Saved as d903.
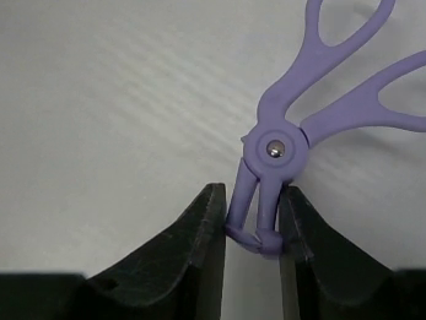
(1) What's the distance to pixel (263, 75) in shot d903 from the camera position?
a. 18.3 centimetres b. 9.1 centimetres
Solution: a
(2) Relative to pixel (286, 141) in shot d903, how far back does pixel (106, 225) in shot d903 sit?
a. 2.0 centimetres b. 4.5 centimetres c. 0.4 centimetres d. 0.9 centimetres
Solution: b
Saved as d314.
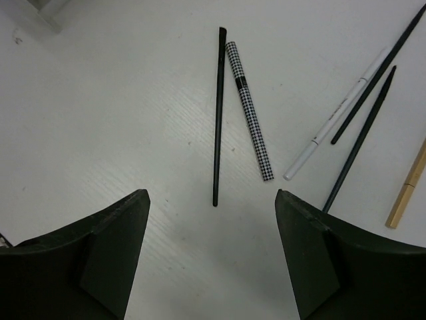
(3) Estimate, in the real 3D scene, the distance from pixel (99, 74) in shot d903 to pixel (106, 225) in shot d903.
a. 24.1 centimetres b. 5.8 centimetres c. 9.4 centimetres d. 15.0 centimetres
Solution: b
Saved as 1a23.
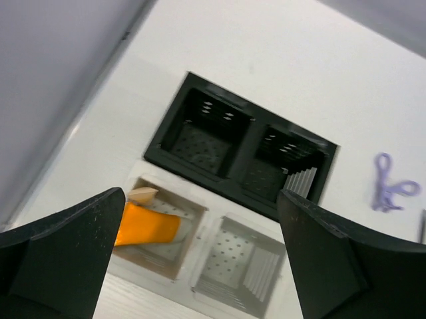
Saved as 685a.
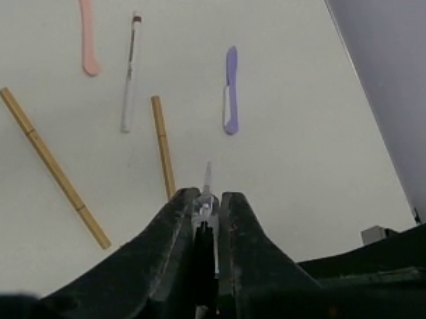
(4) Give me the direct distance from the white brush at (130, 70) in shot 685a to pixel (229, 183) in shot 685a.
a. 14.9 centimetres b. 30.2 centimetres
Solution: a
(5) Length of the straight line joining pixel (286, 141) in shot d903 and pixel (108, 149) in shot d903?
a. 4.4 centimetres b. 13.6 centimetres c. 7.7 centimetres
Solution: c
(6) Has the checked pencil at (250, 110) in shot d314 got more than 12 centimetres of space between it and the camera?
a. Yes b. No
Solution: a
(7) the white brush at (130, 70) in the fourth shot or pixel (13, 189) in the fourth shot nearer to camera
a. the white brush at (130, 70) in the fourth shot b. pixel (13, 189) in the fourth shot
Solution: b
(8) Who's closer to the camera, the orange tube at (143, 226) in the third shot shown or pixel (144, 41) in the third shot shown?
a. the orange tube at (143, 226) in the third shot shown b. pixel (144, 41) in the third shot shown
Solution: a
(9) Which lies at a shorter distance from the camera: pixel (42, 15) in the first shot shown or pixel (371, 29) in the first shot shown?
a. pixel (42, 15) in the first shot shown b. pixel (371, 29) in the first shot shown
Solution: b
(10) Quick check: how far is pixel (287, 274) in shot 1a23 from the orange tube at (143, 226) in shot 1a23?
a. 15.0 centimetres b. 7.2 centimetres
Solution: a
